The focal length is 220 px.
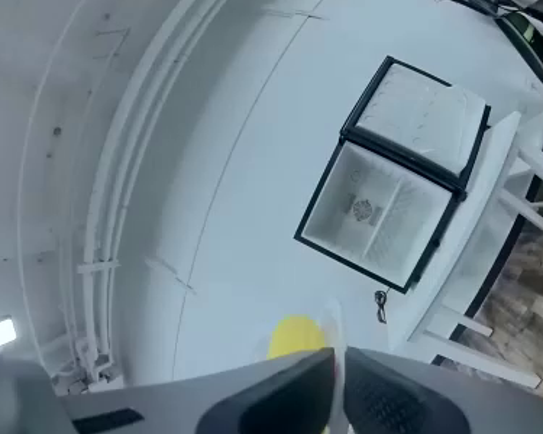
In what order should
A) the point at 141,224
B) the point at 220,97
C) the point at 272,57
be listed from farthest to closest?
the point at 141,224
the point at 220,97
the point at 272,57

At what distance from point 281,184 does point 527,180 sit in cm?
170.9

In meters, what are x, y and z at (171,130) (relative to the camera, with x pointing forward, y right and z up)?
(2.019, -0.935, 0.779)

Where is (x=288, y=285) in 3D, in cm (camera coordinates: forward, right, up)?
(151.2, 10.8, -48.2)

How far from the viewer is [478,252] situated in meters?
0.980

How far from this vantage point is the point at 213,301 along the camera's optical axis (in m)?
1.817

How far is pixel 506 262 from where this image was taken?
0.869 m

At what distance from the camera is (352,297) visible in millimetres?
1309

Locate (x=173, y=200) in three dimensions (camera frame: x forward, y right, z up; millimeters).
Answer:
(2003, -874, 153)

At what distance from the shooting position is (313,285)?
1.430m

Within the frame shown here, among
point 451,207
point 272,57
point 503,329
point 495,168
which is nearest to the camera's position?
point 495,168

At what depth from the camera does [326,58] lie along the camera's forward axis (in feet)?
4.588

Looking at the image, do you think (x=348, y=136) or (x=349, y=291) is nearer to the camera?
(x=348, y=136)

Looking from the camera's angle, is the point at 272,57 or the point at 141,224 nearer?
the point at 272,57

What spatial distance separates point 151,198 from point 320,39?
1964 mm

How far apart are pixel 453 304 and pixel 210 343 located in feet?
6.685

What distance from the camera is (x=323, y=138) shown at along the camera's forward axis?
4.591 ft

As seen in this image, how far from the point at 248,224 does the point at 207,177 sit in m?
0.537

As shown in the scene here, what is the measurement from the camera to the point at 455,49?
3.282ft

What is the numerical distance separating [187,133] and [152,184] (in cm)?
58.1

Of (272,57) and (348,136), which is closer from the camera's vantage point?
(348,136)

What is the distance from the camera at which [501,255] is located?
0.892 metres

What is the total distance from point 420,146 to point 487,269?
44.66 inches
